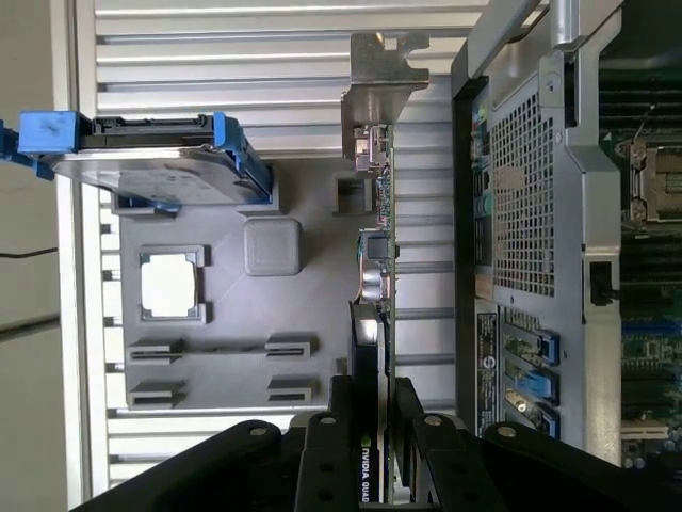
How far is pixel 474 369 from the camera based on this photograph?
340 millimetres

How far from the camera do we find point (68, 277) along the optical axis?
1.161 ft

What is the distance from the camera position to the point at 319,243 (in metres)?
0.349

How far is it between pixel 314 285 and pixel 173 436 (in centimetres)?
18.0

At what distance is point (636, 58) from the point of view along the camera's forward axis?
1.057ft

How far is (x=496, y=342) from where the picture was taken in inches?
13.32

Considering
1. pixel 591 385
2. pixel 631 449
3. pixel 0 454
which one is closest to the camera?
pixel 591 385

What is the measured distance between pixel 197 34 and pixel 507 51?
24.9cm

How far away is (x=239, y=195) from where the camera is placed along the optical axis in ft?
0.991

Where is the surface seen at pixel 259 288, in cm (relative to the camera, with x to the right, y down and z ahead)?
(-6.8, 2.3, 35.0)

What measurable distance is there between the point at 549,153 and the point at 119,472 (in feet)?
1.340

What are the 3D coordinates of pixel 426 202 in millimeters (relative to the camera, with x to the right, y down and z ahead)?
(72, -49, 355)

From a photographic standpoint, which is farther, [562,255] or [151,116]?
[151,116]

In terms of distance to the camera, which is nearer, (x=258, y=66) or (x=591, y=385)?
(x=591, y=385)

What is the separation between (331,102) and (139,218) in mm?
184

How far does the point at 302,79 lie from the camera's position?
35.3 cm

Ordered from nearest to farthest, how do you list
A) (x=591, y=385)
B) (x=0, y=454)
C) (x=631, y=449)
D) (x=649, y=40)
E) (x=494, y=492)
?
(x=494, y=492) < (x=591, y=385) < (x=649, y=40) < (x=631, y=449) < (x=0, y=454)

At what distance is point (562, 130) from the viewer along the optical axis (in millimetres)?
202

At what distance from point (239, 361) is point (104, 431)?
0.135 m

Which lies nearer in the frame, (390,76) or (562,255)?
(390,76)

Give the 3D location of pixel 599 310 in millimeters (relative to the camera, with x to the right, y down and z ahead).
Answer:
(115, 23, 187)

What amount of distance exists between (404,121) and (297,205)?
0.114 metres

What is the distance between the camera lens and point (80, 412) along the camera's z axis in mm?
358
